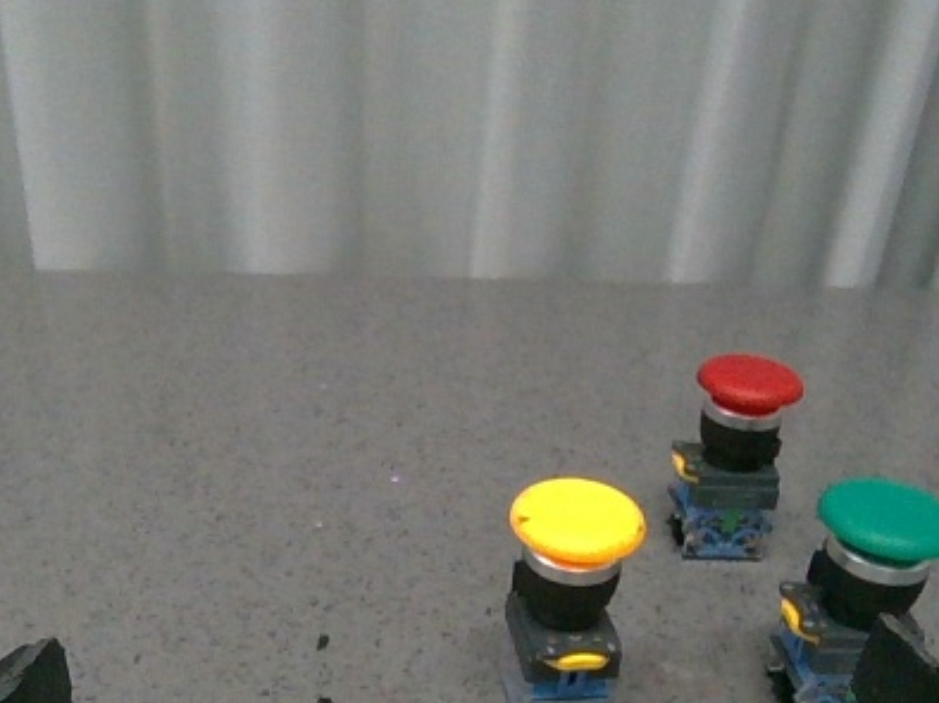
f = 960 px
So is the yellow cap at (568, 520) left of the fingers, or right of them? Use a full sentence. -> To center on the yellow cap at (568, 520), the arm must translate right.
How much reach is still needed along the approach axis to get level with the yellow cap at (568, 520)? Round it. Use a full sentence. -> The forward offset of the yellow cap at (568, 520) from the gripper's fingertips along the approach axis is 6 inches.
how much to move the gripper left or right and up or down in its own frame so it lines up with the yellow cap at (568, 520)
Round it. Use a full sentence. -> It's 2 inches to the right and 3 inches down in the gripper's frame.
